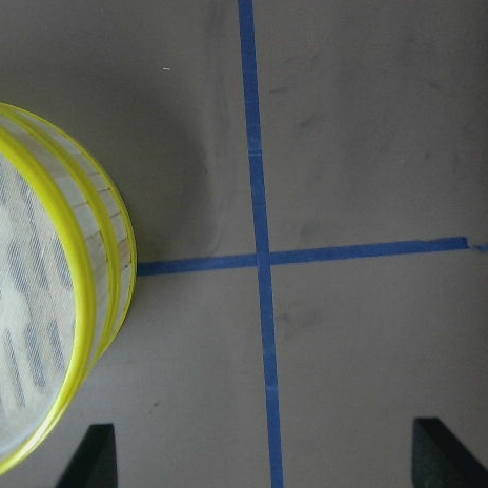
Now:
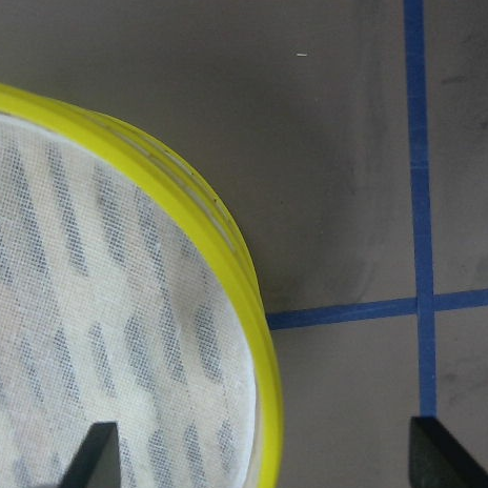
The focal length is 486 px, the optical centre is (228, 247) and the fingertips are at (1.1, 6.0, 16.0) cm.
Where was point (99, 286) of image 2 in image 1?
out of view
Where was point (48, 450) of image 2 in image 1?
out of view
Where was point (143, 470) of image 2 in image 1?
[20, 351]
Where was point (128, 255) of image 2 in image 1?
[9, 198]
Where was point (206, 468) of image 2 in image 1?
[63, 350]
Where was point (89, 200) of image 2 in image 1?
out of view
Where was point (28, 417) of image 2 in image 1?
out of view
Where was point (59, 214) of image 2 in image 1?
out of view
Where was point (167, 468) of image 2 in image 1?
[36, 350]
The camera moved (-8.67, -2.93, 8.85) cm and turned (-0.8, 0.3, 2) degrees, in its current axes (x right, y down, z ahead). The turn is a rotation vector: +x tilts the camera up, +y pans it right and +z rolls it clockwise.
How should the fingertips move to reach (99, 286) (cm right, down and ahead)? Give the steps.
In image 1: out of view, so can't triangulate
Estimated depth ≈ 17.9 cm
Right of the camera = (x − centre x) × depth ÷ focal length = (99 − 228) × 17.9 ÷ 486 = -4.8 cm
Down from the camera = (y − centre y) × depth ÷ focal length = (286 − 247) × 17.9 ÷ 486 = 1.4 cm
Offset = (right, down, depth) − fingertips = (-4.8, 1.4, 17.9) − (1.1, 6.0, 16.0) = (-5.9, -4.6, 1.9) cm
Between the fingers? no
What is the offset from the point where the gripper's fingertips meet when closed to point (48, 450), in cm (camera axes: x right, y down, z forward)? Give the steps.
In image 1: out of view, so can't triangulate
Estimated depth ≈ 19.3 cm
Right of the camera = (x − centre x) × depth ÷ focal length = (48 − 228) × 19.3 ÷ 486 = -7.1 cm
Down from the camera = (y − centre y) × depth ÷ focal length = (450 − 247) × 19.3 ÷ 486 = 8.1 cm
Offset = (right, down, depth) − fingertips = (-7.1, 8.1, 19.3) − (1.1, 6.0, 16.0) = (-8.2, 2.1, 3.3) cm
Between the fingers? no
